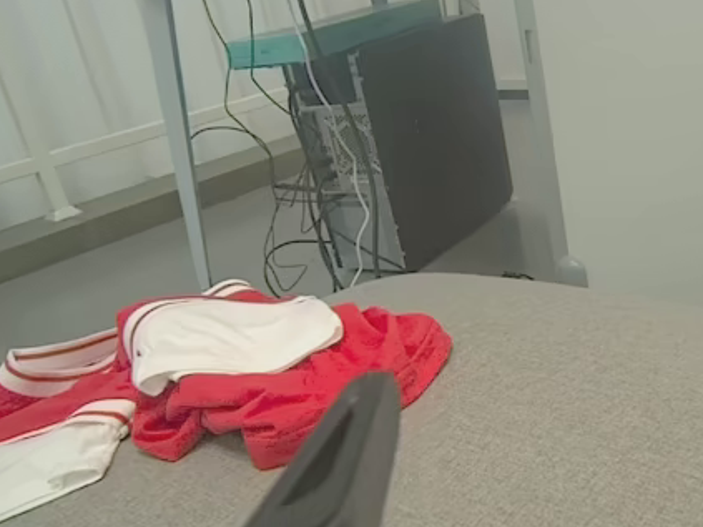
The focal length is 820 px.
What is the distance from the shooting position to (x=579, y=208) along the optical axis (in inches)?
35.97

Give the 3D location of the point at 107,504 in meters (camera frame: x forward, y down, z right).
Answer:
(0.433, 0.119, -0.117)

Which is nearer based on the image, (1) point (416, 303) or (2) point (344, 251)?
(1) point (416, 303)

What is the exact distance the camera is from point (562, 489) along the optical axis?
32.7cm

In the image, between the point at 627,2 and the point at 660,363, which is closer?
the point at 660,363

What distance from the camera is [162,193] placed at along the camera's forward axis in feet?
8.863

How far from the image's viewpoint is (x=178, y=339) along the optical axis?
0.497 metres

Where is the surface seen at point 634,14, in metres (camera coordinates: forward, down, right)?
(0.764, -0.240, 0.266)

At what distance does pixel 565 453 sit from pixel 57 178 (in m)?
2.437

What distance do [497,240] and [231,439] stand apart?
1486 mm

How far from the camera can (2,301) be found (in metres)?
2.369

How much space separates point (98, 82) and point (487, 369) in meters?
2.417

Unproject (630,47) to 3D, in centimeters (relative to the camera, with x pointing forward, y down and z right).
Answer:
(77.9, -21.3, 26.9)

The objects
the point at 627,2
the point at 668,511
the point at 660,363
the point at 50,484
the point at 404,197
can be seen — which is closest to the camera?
the point at 668,511

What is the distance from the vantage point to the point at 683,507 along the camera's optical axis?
0.295 metres

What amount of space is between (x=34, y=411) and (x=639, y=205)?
1.930ft

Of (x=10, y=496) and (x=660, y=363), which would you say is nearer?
(x=660, y=363)

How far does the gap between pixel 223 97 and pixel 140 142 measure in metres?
0.297

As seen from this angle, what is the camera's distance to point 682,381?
0.389 metres

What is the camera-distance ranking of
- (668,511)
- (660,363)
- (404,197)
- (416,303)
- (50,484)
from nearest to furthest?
1. (668,511)
2. (660,363)
3. (50,484)
4. (416,303)
5. (404,197)

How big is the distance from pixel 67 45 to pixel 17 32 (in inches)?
5.16

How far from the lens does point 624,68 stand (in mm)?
795

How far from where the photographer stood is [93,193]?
2.701m
